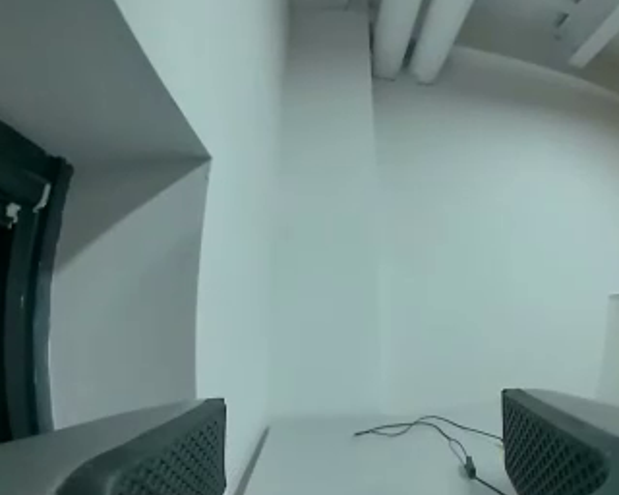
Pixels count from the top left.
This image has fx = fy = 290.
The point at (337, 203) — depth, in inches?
Maybe 41.0 inches.
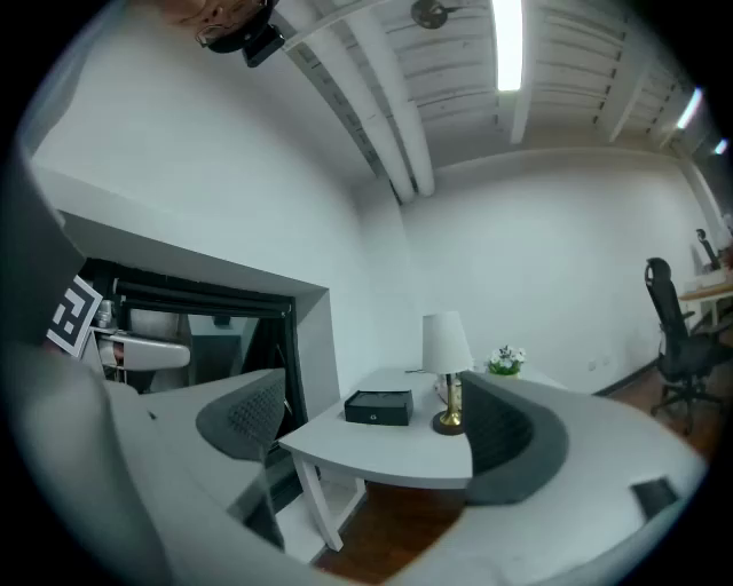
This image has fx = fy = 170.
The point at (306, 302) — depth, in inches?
Maybe 39.5 inches.
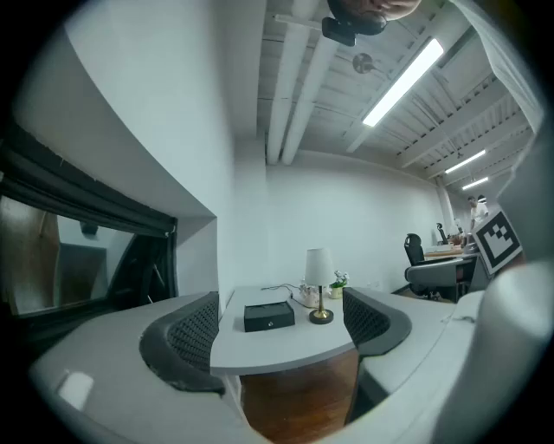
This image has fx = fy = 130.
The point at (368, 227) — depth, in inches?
Maybe 71.5 inches.
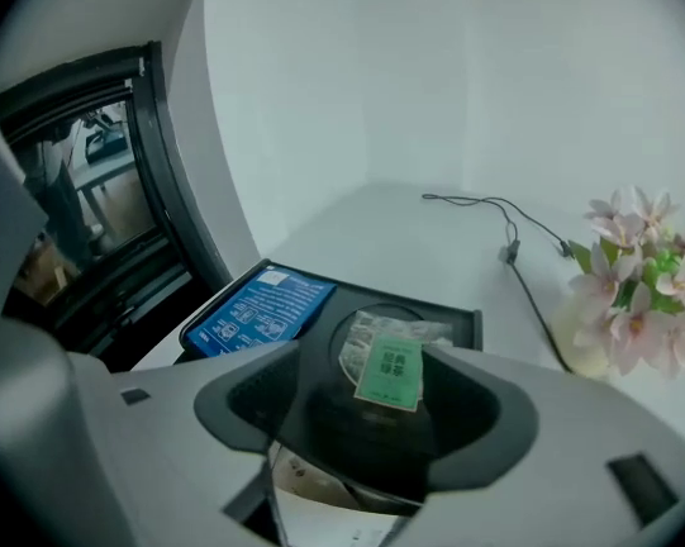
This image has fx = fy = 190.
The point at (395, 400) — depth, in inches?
Maybe 4.0 inches.
